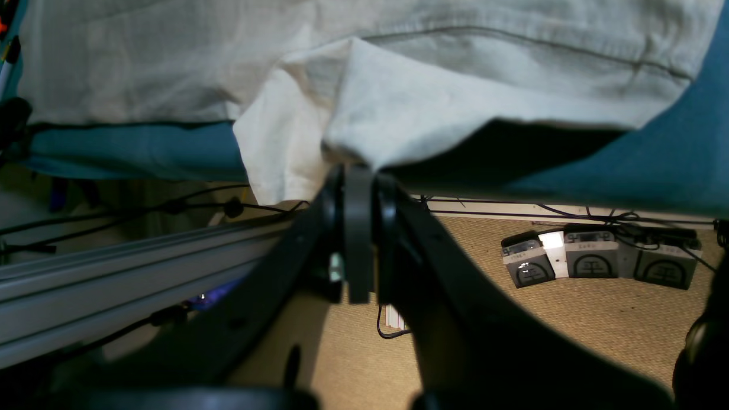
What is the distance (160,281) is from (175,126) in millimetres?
156

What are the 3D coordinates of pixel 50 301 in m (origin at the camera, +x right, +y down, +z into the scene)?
(-0.237, 0.073, 0.243)

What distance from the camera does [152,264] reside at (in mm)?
314

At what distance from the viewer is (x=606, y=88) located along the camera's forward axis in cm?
12.7

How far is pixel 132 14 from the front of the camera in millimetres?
263

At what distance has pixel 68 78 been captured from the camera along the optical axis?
0.31 meters

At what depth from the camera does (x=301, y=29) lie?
18.6 centimetres

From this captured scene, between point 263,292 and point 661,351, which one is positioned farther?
point 661,351

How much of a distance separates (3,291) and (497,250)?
90.7 centimetres

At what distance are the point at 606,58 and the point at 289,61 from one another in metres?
0.15

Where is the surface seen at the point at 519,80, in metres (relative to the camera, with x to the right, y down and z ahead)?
(0.066, -0.053, 0.138)

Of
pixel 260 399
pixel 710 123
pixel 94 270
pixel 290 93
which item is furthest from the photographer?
pixel 94 270

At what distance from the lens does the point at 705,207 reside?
12.3cm

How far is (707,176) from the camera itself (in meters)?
0.12

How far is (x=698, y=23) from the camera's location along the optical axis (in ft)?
0.36

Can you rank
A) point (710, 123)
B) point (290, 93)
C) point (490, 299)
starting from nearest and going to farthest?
point (490, 299) → point (710, 123) → point (290, 93)

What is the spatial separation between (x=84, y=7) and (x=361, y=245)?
0.38 m

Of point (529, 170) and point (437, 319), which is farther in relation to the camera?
point (529, 170)

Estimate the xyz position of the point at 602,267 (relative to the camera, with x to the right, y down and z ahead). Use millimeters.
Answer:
(571, 151, 771)

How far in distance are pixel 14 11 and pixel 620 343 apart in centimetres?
126.2

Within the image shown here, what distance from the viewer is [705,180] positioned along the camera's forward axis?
119 mm

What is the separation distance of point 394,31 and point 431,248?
128 mm

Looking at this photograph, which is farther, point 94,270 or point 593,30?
point 94,270
